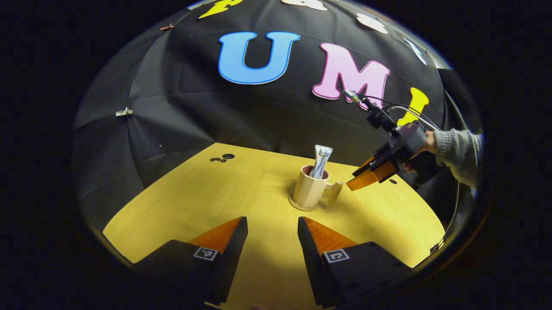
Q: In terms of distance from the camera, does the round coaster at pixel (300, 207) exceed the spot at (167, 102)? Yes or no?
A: No
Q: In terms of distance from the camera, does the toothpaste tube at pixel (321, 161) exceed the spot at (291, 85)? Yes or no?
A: No
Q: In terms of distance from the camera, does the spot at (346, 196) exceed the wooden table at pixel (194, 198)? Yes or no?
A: Yes
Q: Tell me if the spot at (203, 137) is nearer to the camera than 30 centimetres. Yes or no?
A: No
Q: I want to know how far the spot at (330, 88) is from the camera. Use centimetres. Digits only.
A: 44.3
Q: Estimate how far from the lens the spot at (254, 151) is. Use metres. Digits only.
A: 0.648
